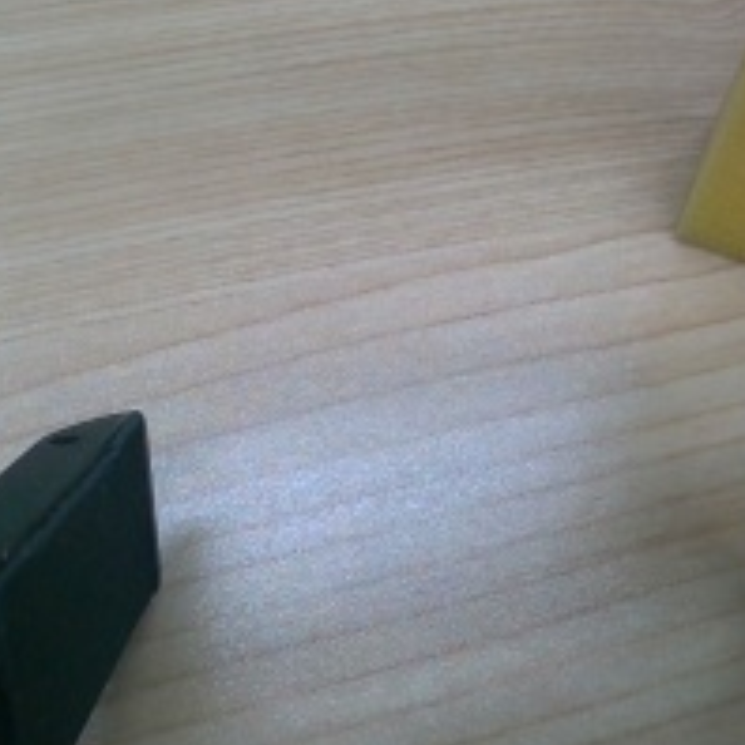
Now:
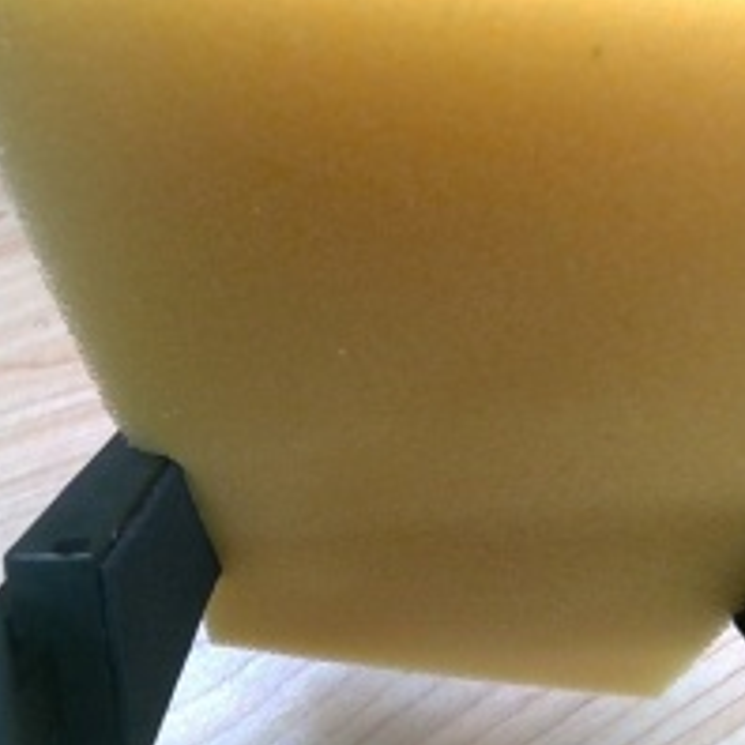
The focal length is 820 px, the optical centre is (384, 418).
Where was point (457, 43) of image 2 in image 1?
out of view
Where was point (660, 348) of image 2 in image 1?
out of view
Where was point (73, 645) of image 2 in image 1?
on the gripper
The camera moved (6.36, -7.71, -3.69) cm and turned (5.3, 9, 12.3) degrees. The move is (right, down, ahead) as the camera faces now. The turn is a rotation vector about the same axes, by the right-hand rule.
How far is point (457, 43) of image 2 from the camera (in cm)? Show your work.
Same point in image 1: out of view, so can't triangulate
Depth ≈ 3.8 cm
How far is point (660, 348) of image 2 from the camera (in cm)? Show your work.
Same point in image 1: out of view, so can't triangulate
Depth ≈ 5.2 cm
